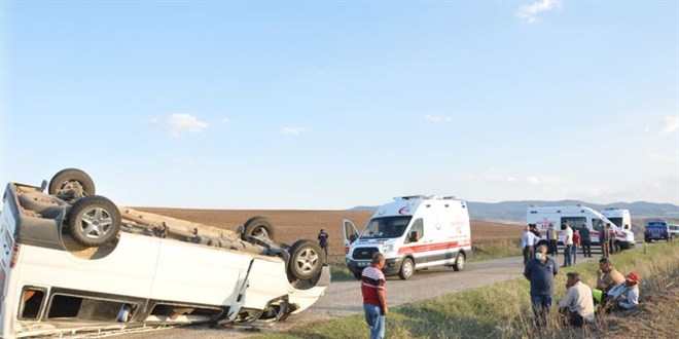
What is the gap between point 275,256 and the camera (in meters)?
10.2

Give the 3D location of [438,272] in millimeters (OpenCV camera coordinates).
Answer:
(3297, 3434, 20703)

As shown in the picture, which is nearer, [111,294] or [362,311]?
[111,294]

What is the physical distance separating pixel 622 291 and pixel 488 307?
297 centimetres

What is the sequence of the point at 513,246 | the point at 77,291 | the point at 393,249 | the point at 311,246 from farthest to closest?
1. the point at 513,246
2. the point at 393,249
3. the point at 311,246
4. the point at 77,291

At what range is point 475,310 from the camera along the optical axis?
13.9m

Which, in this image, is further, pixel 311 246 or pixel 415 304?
pixel 415 304

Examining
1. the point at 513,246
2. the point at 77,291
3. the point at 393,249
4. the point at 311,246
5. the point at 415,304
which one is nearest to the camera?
the point at 77,291

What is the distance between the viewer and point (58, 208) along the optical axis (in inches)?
314

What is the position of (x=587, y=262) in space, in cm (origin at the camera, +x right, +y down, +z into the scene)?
(935, 350, 2345)

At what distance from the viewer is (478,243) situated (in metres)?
34.4

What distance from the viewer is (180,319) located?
30.6 ft

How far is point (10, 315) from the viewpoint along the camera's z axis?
748cm

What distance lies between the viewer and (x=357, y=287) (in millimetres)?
16531

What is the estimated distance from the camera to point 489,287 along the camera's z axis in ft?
50.8

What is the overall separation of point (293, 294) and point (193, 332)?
1698 millimetres

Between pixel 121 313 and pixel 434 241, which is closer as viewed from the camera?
pixel 121 313

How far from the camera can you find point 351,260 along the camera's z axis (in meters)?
18.4

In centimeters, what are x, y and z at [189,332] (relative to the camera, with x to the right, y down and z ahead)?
(-237, 258, 987)

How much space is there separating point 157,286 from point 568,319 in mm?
7182

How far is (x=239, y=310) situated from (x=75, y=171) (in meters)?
3.55

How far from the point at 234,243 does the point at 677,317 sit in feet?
25.7

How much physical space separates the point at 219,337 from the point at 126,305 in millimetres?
1697
